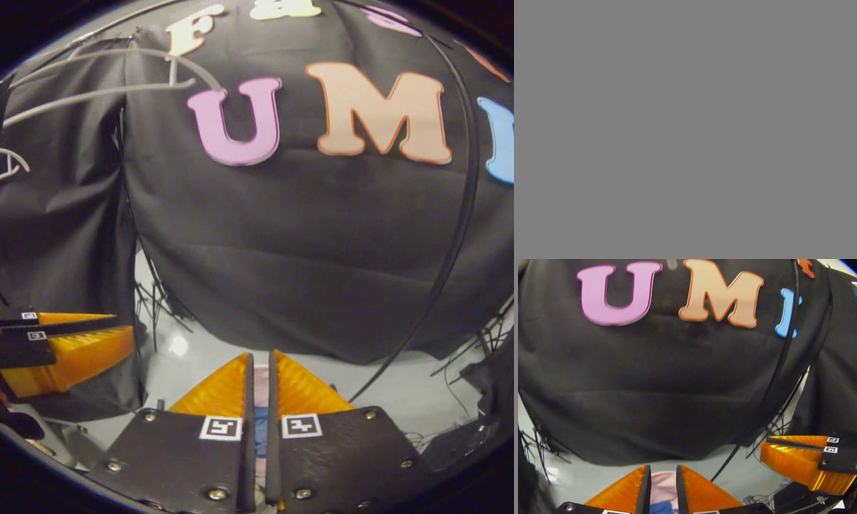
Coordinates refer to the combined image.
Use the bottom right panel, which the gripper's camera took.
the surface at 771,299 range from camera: 57.4 centimeters
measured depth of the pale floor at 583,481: 74.5 centimeters
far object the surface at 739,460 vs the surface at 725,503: the surface at 739,460
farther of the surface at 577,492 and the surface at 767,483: the surface at 767,483
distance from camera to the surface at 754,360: 72.2 centimeters
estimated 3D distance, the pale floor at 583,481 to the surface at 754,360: 127.5 centimeters
